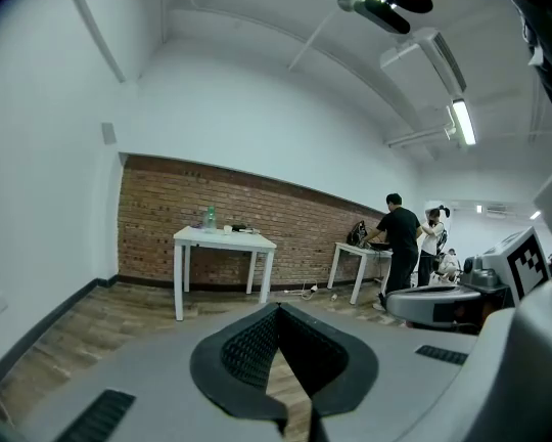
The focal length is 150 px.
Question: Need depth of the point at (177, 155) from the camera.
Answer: It's about 1330 millimeters away.

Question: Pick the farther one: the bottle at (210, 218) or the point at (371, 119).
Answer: The point at (371, 119), I'd say.

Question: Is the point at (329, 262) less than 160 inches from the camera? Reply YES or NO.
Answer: YES.

